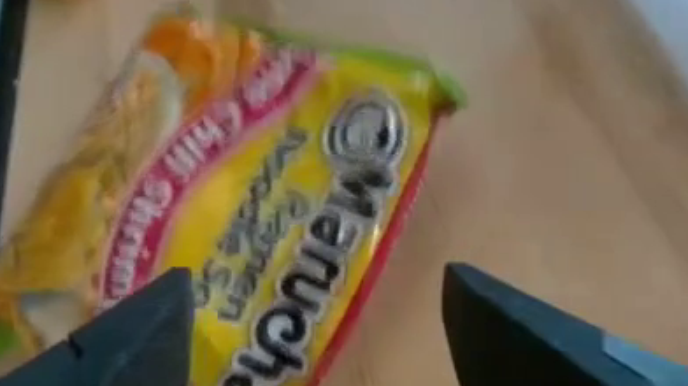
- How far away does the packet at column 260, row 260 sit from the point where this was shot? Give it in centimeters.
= 14.5
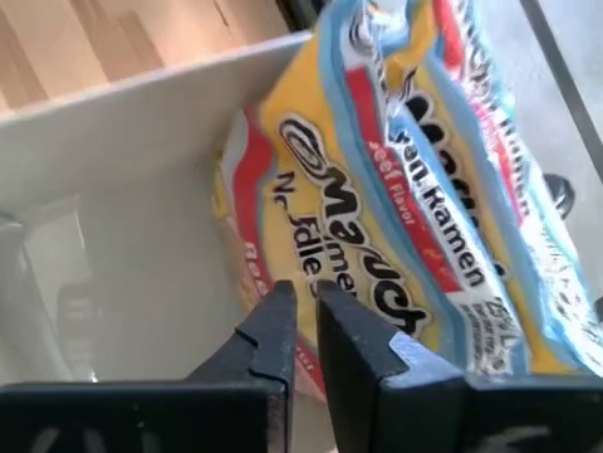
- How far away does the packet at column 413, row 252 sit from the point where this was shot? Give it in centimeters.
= 11.0
